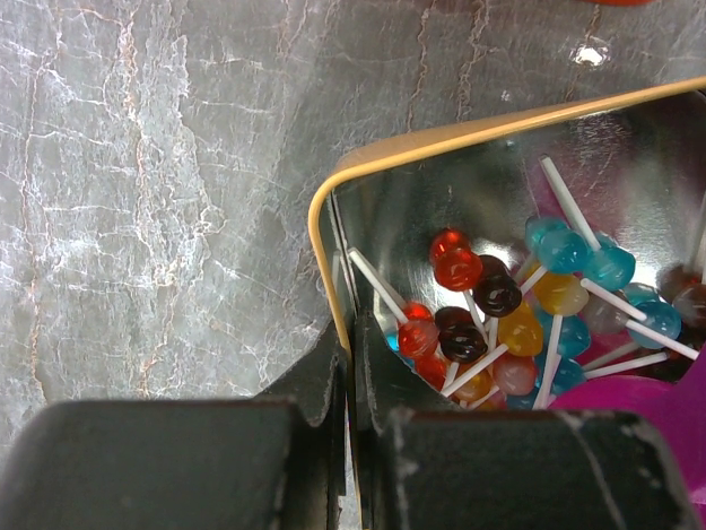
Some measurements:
**Question:** Looking at this photo, what's the depth of point (494, 354)?
A: 2.9 inches
B: 5.7 inches
**Answer:** B

**Question:** In this picture, how far from the camera is point (263, 231)?
A: 3.1 inches
B: 4.6 inches
C: 2.1 inches
D: 6.7 inches
**Answer:** D

**Question:** Now determine: point (10, 355) or point (310, 244), which is farther from the camera?
A: point (310, 244)
B: point (10, 355)
**Answer:** B

**Question:** Compute the depth of point (253, 220) in camera coordinates.
A: 6.7 inches
B: 4.5 inches
**Answer:** A

